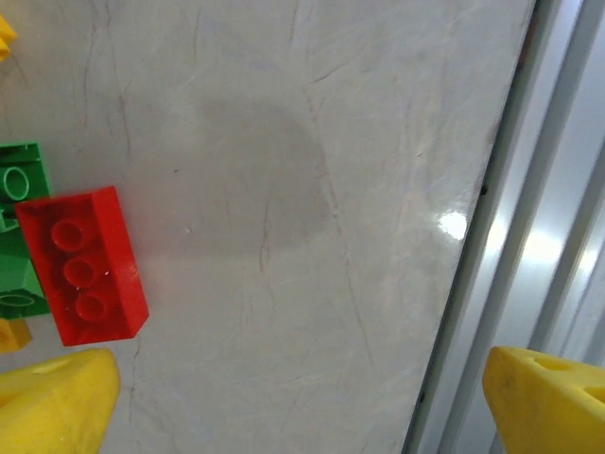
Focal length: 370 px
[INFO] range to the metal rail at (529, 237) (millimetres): 174
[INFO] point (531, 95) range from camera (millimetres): 156
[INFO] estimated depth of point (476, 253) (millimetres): 177
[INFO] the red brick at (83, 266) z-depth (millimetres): 151
